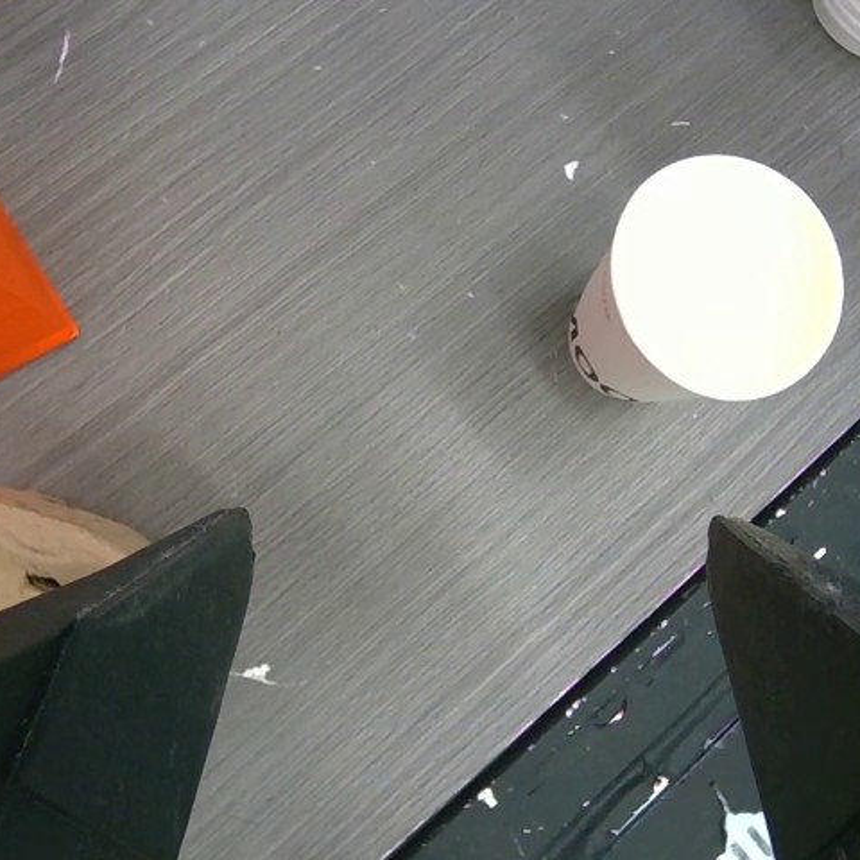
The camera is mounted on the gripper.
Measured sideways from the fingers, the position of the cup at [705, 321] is 78 millimeters right.
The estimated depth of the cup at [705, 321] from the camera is 271 millimeters.
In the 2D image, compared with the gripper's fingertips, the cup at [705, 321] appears higher.
